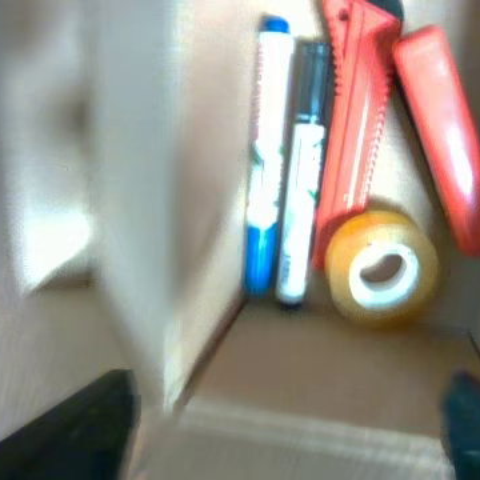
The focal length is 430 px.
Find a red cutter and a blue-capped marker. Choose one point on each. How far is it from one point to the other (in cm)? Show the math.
Red cutter: at (364, 24), depth ~ 19.9 cm
Blue-capped marker: at (275, 39), depth ~ 20.5 cm
Gap across the image ~ 4.2 cm
Depth gap = 20.5 - 19.9 = 0.6 cm
Straight-line distance = sqrt(gap across the image**2 + depth gap**2) = sqrt(4.2**2 + 0.6**2) = 4.2 cm
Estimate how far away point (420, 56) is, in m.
0.180
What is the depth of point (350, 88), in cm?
21.0
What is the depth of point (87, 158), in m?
0.253
